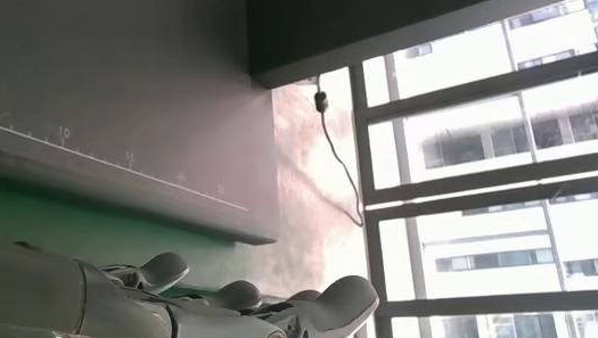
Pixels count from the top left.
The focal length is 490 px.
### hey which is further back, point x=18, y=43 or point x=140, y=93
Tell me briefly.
Point x=140, y=93 sits farther back.

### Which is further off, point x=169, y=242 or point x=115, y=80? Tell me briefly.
The more distant is point x=169, y=242.

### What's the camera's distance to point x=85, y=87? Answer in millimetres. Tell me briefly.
Approximately 260 mm.

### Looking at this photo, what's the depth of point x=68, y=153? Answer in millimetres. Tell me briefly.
241 mm or so.

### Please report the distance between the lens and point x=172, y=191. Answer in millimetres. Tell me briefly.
Roughly 313 mm from the viewpoint.

